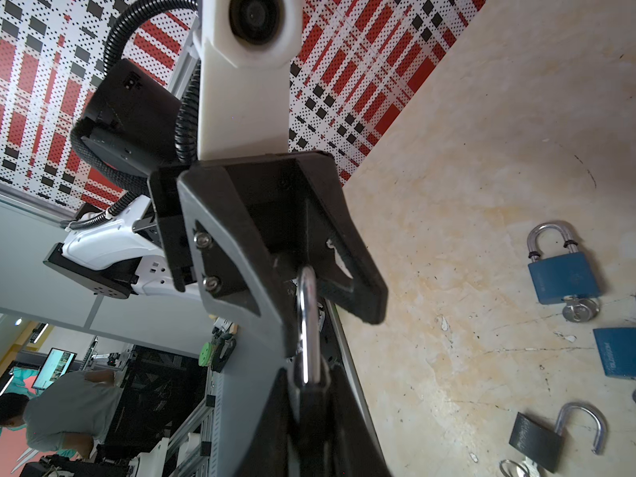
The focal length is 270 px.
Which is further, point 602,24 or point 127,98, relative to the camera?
point 602,24

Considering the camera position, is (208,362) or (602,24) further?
(208,362)

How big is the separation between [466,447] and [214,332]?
813mm

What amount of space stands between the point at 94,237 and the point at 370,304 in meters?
0.352

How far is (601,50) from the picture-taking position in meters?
0.332

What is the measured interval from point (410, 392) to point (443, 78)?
0.533 metres

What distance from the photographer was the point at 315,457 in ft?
0.218

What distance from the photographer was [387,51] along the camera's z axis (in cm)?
59.8

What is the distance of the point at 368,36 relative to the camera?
574mm

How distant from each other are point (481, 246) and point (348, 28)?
49.1 cm

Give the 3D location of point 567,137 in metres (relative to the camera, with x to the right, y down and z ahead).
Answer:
(0.291, -0.111, 0.326)

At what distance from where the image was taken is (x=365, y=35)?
1.875 feet

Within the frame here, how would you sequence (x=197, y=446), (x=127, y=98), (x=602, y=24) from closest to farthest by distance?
1. (x=127, y=98)
2. (x=602, y=24)
3. (x=197, y=446)

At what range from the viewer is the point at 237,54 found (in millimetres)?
98

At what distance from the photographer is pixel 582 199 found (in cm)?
29.2

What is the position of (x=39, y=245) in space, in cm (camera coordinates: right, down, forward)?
(-71.1, 1.7, 64.5)

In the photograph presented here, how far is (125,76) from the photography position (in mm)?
156
